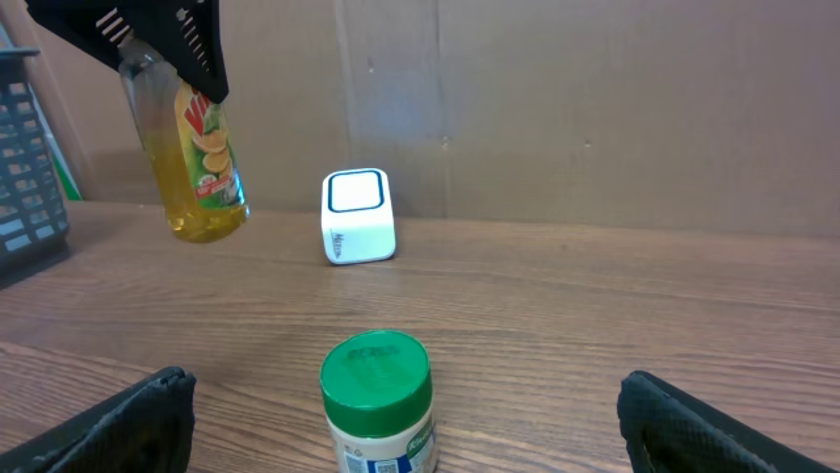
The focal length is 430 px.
**Question:** how far to strafe and how far to raise or lower to aim at the yellow bottle
Give it in centimetres. Answer in JSON. Count right and down as positive.
**Answer:** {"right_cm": -14.3, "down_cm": -2.6}

**Question:** How deep is the yellow bottle relative to the fingertips, in the gripper's pointing direction (centimetres)? Answer in JSON.
**Answer:** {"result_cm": 18.7}

